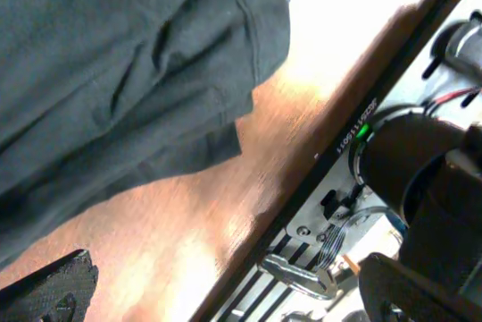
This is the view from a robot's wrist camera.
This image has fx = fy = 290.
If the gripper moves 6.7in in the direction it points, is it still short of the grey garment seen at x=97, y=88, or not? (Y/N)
N
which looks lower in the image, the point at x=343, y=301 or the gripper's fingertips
The point at x=343, y=301 is lower in the image.
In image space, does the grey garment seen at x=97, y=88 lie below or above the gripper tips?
The grey garment seen at x=97, y=88 appears above the gripper tips in the image.
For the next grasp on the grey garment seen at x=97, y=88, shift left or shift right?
Left, I think.
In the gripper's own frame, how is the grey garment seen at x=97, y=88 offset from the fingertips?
Move 3.4in to the left, 1.4in up and 4.8in forward.
